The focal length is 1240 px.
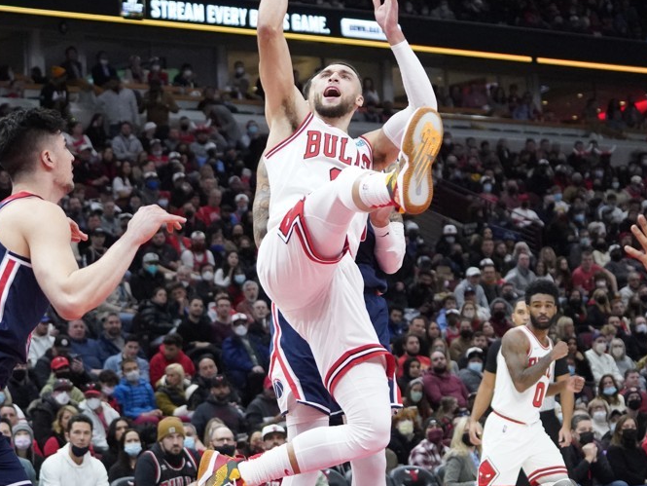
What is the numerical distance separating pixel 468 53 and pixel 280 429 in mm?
20195

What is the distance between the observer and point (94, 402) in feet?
38.8

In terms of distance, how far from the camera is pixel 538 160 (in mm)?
26280

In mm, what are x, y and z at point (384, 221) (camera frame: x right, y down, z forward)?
(319, -111, 6434)

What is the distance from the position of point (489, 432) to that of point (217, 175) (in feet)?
38.3

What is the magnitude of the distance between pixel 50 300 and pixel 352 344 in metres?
1.65

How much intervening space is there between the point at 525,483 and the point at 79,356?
501 centimetres

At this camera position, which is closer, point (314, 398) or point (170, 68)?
point (314, 398)

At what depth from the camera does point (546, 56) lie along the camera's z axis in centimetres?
3105

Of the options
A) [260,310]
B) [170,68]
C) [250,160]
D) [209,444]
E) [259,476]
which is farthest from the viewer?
[170,68]

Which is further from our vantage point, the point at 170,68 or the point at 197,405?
the point at 170,68

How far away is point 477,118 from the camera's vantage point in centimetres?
3046

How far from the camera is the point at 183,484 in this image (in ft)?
35.0

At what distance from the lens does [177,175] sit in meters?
18.9

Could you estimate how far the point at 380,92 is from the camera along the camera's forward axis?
3247 cm

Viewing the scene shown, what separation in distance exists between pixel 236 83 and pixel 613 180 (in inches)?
330

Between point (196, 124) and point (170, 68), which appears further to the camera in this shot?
point (170, 68)

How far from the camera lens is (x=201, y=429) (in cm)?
1194

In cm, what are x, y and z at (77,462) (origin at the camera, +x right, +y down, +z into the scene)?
(-202, 179, 1033)

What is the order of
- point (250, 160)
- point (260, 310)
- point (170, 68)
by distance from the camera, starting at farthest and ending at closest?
point (170, 68), point (250, 160), point (260, 310)

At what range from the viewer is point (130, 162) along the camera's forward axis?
65.9 ft

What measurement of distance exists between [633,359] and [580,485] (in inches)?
247

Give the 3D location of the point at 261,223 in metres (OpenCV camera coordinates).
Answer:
(-0.33, -0.10, 6.67)
